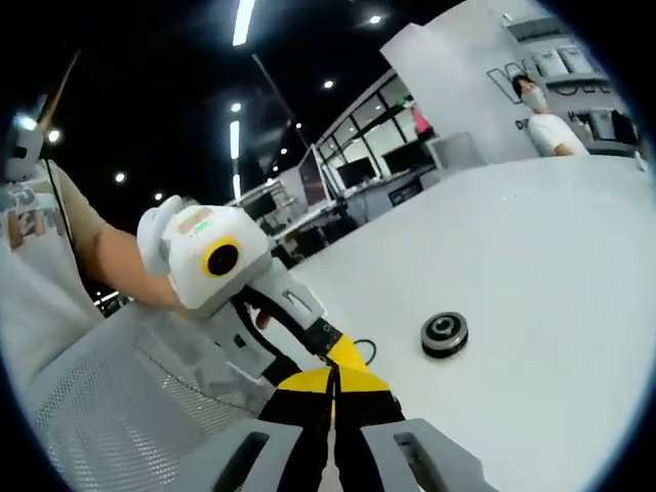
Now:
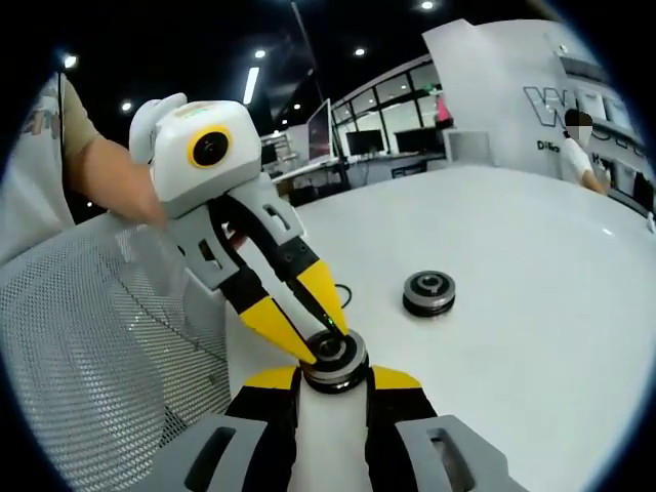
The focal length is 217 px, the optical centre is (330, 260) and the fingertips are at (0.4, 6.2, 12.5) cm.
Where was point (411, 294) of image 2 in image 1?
[428, 341]
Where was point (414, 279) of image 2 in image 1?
[428, 325]
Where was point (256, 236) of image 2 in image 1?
[281, 318]
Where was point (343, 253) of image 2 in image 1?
[360, 305]
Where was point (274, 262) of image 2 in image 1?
[302, 342]
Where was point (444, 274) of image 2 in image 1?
[454, 313]
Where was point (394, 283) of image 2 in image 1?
[410, 329]
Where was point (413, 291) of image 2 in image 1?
[430, 338]
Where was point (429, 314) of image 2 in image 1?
[448, 353]
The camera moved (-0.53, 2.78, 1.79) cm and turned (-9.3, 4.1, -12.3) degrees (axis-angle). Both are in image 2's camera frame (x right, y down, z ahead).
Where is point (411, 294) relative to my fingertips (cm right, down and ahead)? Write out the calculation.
Match in image 1: (428, 341)
Lens distortion: too large to triangulate
Estimated depth ~ 15.0 cm
Right of the camera ~ 5.9 cm
Down from the camera ~ 2.5 cm
From the fingertips = (right, down, depth) - fingertips = (5.9, 2.5, 15.0) - (0.4, 6.2, 12.5) = (5.5, -3.7, 2.5) cm
Would closing now pinch that exact spot? no
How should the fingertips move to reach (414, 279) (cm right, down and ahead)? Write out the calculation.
Match in image 1: (428, 325)
Lens distortion: too large to triangulate
Estimated depth ~ 16.5 cm
Right of the camera ~ 6.8 cm
Down from the camera ~ 1.5 cm
From the fingertips = (right, down, depth) - fingertips = (6.8, 1.5, 16.5) - (0.4, 6.2, 12.5) = (6.4, -4.7, 4.0) cm
Would closing now pinch that exact spot? no
